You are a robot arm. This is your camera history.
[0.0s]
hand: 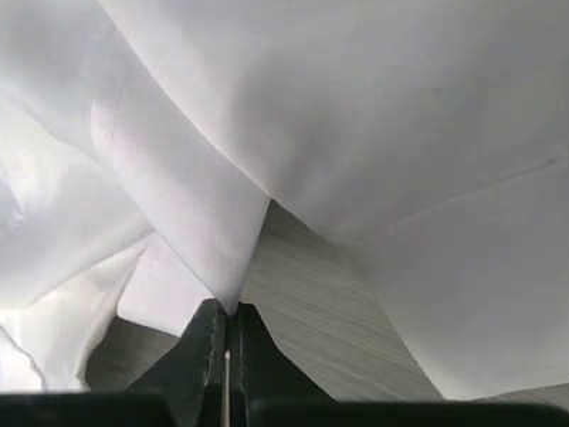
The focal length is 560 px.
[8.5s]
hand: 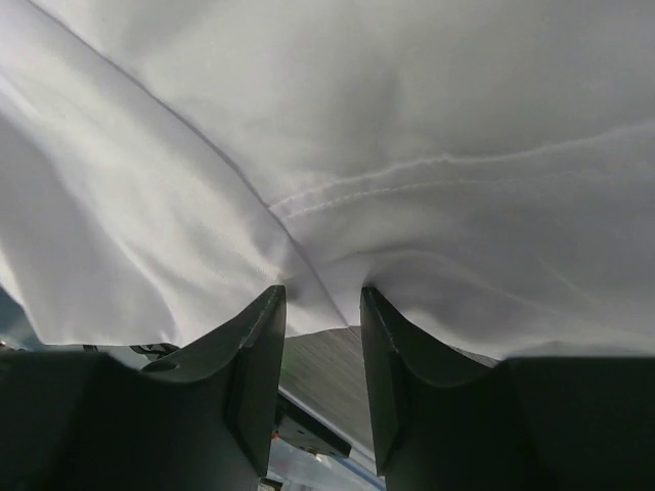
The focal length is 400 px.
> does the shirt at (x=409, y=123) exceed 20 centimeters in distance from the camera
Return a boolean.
False
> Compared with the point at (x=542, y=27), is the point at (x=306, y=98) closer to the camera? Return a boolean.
False
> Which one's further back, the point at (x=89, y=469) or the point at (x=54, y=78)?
point at (x=54, y=78)
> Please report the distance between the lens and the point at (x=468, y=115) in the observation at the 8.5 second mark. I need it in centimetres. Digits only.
8.7
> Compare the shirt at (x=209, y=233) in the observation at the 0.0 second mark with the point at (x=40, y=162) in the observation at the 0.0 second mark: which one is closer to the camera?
shirt at (x=209, y=233) in the observation at the 0.0 second mark
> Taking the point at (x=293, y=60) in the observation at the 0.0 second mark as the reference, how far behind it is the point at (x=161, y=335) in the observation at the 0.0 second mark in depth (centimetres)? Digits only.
9.8
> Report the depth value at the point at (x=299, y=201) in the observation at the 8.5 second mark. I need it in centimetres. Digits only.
12.6
